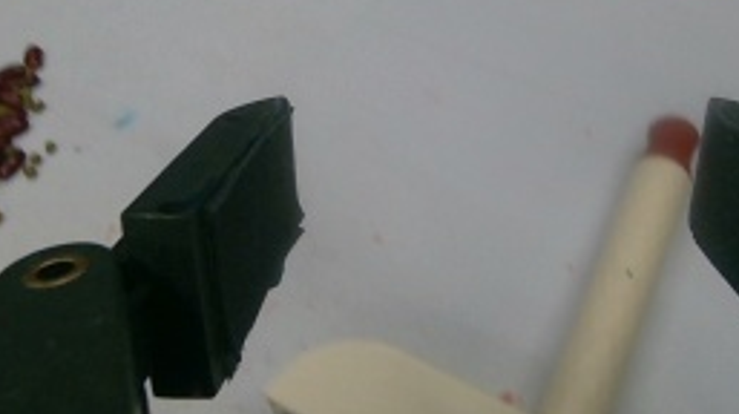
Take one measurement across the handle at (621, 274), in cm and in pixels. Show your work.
Physical size ≈ 2.2 cm
Edge pixels: (596, 265), (653, 286)
Size in the image = sqrt((653 - 596)^2 + (286 - 265)^2) = 61 px
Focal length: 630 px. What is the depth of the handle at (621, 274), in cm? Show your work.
Distance = focal length * physical size / size in the image = 630 * 2.2 / 61 = 22.7 cm
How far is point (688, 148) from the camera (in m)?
0.279
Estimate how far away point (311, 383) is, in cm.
19.3
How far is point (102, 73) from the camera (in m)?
0.299
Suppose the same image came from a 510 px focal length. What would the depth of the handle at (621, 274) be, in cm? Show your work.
Distance = focal length * physical size / size in the image = 510 * 2.2 / 61 = 18.4 cm
